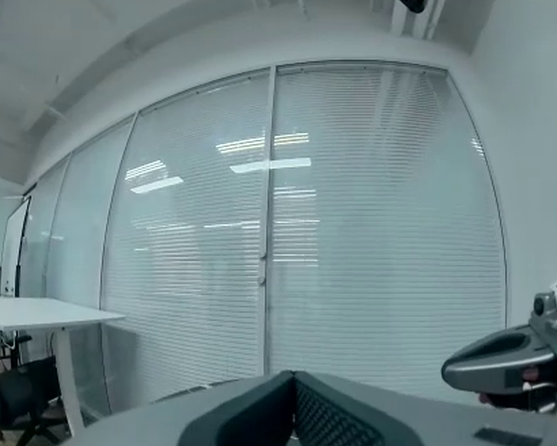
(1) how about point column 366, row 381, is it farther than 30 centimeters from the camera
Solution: Yes.
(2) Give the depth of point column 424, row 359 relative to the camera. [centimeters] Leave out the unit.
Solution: 57.7
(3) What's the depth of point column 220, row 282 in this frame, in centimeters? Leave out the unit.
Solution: 87.4
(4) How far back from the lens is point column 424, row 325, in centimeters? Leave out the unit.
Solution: 62.5
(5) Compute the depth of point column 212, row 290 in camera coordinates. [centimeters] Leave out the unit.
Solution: 87.1
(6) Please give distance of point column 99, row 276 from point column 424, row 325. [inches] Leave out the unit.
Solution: 72.0
